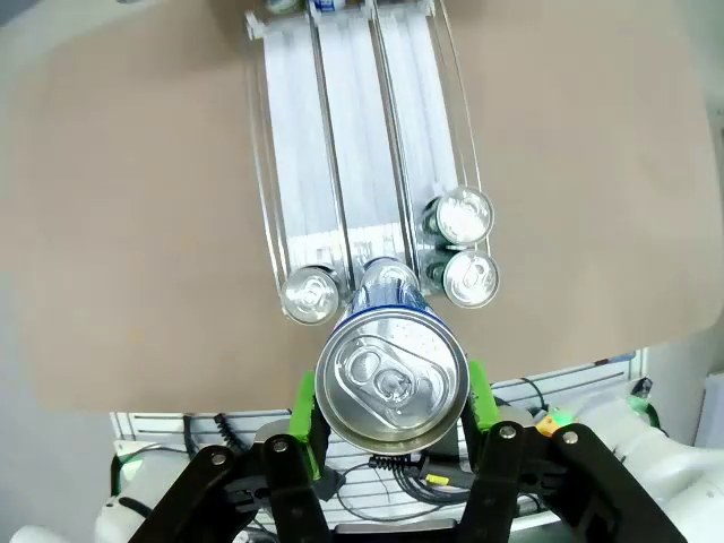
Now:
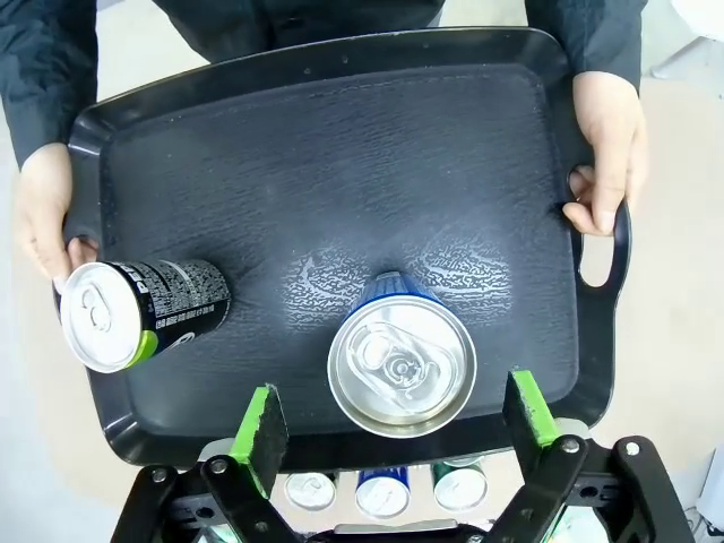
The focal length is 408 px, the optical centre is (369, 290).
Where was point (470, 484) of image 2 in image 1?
[480, 273]
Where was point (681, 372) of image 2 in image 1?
[668, 229]
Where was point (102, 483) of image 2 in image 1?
[79, 382]
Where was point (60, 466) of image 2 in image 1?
[35, 372]
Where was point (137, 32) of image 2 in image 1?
out of view
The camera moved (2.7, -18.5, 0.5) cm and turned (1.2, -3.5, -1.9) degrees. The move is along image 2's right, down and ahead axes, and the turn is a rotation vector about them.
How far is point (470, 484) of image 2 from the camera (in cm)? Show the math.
In image 1: (480, 273)
Lens distortion: too large to triangulate
Depth ≈ 34.2 cm
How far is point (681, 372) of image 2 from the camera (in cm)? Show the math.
In image 1: (668, 229)
Lens distortion: too large to triangulate
Depth ≈ 46.0 cm
